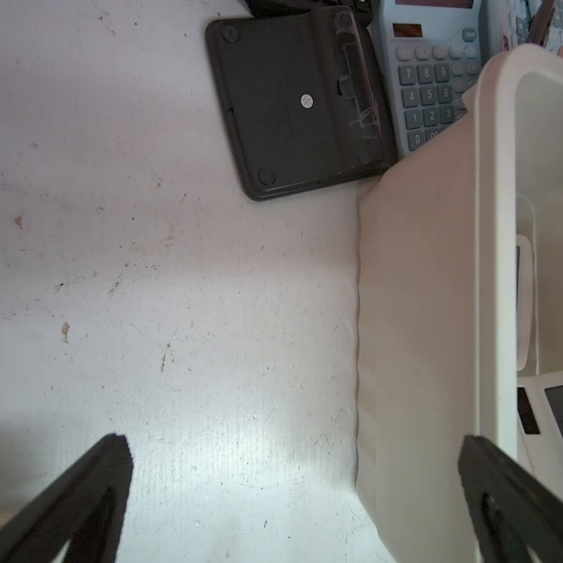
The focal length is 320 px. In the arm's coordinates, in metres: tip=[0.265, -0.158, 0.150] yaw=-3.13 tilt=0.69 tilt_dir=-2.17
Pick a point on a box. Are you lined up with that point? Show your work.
Box: pixel (493, 243)
Where the gripper would land if lowered straight down: (227, 369)
Offset right in the image: about 0.086 m
Offset up in the image: about 0.066 m
Image right, in the arm's axes = (cos(yaw), sin(yaw)) = (cos(-3.13), sin(-3.13)) = (-1.000, -0.012)
Image up, in the arm's axes = (-sin(yaw), cos(yaw)) = (0.012, -1.000)
Move = offset right * image right + offset up * image up = 0.086 * (-1.000, -0.012) + 0.066 * (0.012, -1.000) = (-0.085, -0.067) m
Goal = tip + move = (0.265, -0.158) + (-0.085, -0.067) = (0.180, -0.225) m
Distance to move = sqrt((-0.085)^2 + (-0.067)^2) = 0.108 m
Lined up (within 0.02 m)? 0.108 >= 0.02, so no
